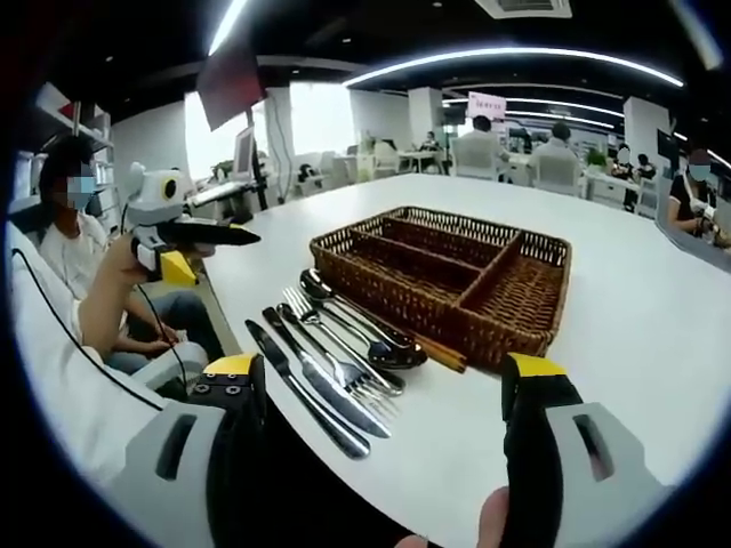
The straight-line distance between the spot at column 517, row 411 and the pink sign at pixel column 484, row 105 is 3.29 metres.
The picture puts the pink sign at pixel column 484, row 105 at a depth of 2.38 metres.
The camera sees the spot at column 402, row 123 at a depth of 5.40 metres.
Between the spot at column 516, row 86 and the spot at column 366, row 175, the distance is 3.75 metres.
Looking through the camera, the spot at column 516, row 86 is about 3.41 metres away.
